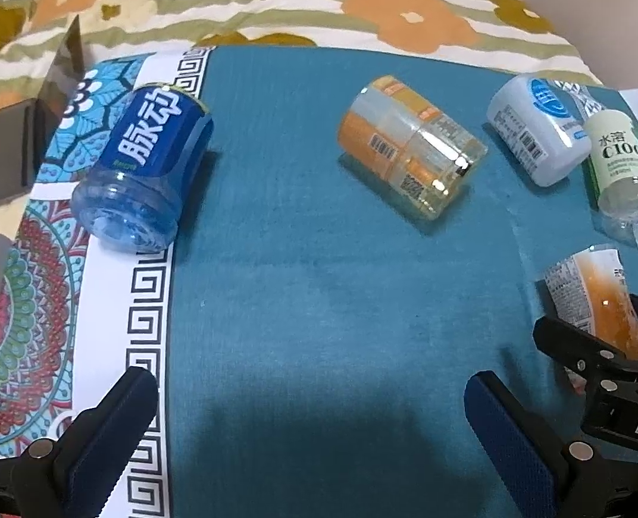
(1) What distance is the spot at (478, 283) from the camera at? Don't use digits.
Solution: Twenty-two centimetres
(2) Estimate the distance between the camera and the spot at (216, 144). Don't use digits.
Solution: Twenty-four centimetres
(3) How far into the scene is the spot at (181, 27), counting from the camera? Don't use digits.
Solution: Fifty-nine centimetres
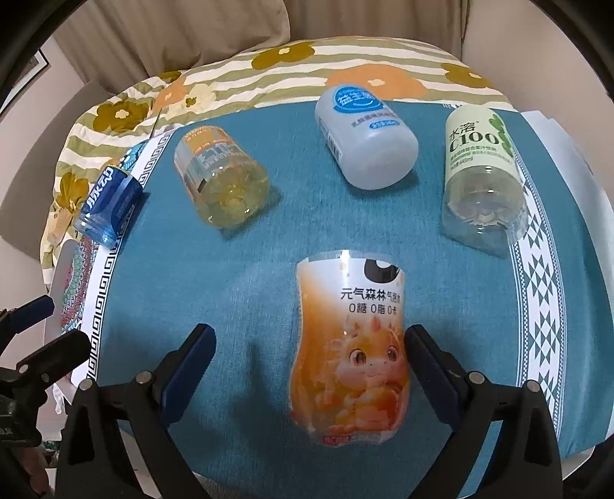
(4) What distance is the spot at (335, 415) from the camera at? Don't use digits.
Solution: Eight centimetres
(5) Estimate the distance between the camera and the spot at (263, 142). Don't use digits.
Solution: Twenty-two centimetres
(6) How far into the scene is the spot at (329, 331), counting from the camera? Don't use digits.
Solution: Nine centimetres
